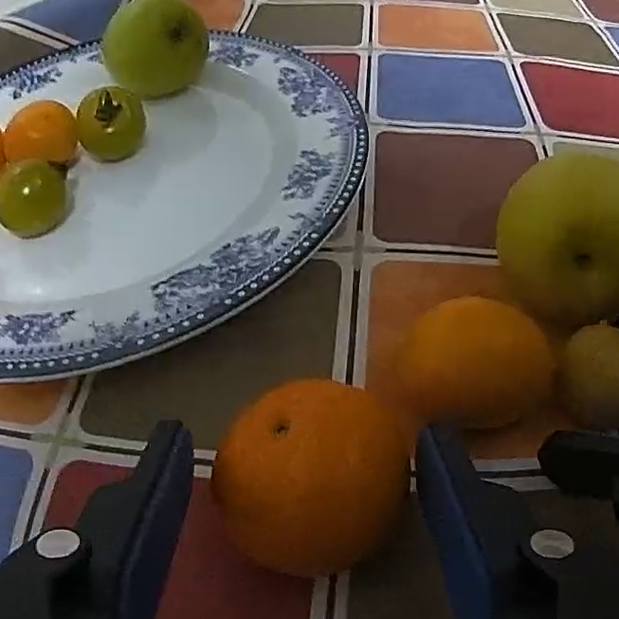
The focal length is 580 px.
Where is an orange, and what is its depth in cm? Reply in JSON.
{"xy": [312, 464], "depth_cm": 10.2}
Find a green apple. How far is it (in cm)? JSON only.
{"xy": [575, 238], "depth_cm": 13.6}
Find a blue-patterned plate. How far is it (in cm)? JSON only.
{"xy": [249, 165], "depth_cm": 21.6}
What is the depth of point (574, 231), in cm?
13.6
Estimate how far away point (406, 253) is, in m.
0.187
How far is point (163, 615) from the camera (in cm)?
11.4
